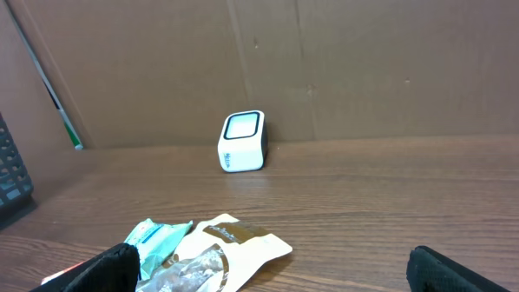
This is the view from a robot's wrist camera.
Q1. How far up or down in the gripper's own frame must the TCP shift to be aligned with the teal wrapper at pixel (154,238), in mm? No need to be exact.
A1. The up/down move of the end effector in its own frame that lines it up with the teal wrapper at pixel (154,238) is 184 mm down.

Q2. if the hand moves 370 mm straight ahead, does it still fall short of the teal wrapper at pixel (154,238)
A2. No.

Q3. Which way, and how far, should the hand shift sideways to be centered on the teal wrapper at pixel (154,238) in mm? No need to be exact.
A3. Roughly 162 mm left for the teal wrapper at pixel (154,238).

